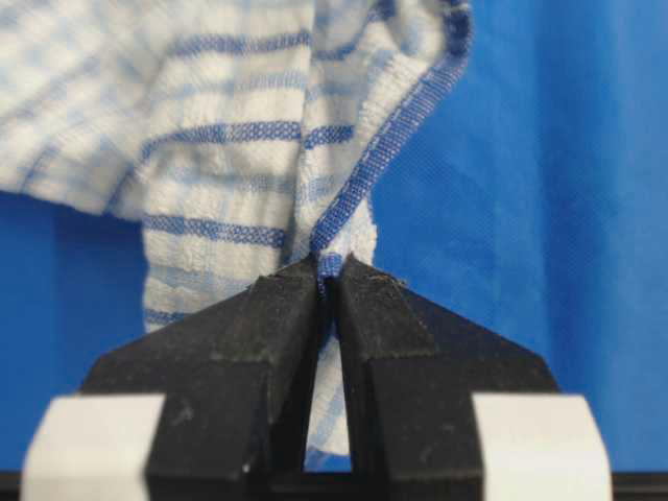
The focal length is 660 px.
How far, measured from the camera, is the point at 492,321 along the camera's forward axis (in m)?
0.23

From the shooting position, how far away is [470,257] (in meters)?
0.24

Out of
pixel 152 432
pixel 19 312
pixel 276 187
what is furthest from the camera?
pixel 19 312

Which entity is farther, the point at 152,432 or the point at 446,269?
the point at 446,269

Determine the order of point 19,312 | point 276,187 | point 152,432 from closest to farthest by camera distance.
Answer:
point 152,432 → point 276,187 → point 19,312

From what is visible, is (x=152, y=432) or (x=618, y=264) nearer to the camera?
(x=152, y=432)

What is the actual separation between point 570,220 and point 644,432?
0.08m

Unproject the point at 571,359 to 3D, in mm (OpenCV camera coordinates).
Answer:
(88, 40, 234)

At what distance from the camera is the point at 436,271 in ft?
0.77

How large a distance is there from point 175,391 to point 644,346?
0.20 meters

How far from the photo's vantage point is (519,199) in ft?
0.78

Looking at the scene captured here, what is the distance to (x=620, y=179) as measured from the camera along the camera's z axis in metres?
0.24

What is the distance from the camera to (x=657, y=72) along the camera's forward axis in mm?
245

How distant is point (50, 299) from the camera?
229mm

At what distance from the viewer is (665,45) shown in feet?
0.81

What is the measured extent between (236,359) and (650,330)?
19.3 cm

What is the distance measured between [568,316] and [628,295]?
0.02 metres

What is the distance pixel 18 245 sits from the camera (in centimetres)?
23.1

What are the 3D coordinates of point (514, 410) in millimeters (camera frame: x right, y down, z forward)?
(22, 19, 76)

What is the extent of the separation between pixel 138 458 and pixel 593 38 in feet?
0.77

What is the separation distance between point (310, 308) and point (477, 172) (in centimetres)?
13.2

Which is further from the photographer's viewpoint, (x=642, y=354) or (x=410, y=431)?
(x=642, y=354)

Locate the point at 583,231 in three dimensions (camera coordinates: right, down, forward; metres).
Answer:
(0.094, -0.005, 0.238)
